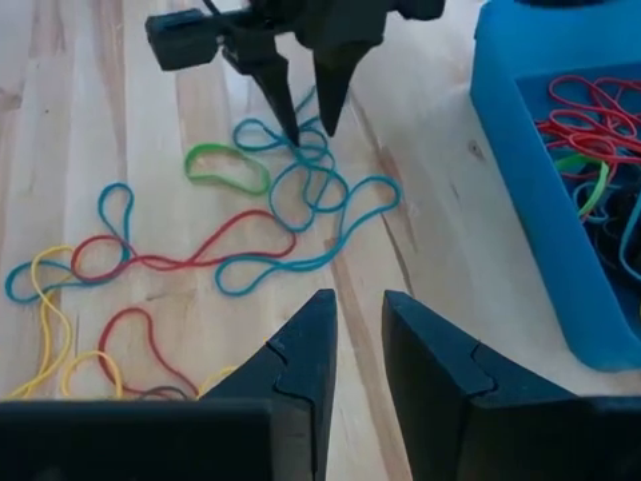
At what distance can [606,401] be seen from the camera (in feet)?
0.126

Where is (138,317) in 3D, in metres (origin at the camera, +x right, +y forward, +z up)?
(-0.115, 0.276, -0.049)

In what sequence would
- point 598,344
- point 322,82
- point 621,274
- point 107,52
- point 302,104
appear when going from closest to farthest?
point 598,344
point 621,274
point 322,82
point 302,104
point 107,52

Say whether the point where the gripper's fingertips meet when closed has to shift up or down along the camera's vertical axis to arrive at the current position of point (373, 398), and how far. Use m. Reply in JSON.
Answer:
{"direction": "down", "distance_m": 0.071}

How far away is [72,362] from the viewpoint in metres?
0.265

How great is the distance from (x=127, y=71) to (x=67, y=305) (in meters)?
0.220

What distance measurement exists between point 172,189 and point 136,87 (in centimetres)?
12.0

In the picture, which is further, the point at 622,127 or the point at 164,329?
the point at 622,127

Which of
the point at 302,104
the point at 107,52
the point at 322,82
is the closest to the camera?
the point at 322,82

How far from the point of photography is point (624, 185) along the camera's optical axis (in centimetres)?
28.8

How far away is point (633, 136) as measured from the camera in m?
0.312

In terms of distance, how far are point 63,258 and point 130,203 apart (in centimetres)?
5.8

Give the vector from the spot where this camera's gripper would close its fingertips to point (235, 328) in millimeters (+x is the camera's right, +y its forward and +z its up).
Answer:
(-64, 160, -36)

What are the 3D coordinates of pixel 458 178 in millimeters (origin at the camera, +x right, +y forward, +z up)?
(99, 312, 45)

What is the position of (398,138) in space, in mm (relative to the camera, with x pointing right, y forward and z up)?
(60, 333, 78)

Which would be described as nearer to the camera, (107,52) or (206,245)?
(206,245)

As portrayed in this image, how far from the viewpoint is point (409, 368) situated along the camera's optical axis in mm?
84

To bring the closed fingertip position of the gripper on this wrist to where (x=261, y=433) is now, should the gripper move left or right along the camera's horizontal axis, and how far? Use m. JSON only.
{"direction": "left", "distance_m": 0.016}

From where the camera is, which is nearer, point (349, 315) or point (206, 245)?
point (349, 315)

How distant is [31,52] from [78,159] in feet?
0.509

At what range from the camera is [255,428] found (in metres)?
0.034

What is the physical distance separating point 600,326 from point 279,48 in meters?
0.328

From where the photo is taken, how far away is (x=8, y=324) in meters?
0.279

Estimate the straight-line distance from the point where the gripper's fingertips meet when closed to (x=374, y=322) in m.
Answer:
0.161

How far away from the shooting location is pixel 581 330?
23.3cm

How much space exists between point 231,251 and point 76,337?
0.109 m

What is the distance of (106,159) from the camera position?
34.0 cm
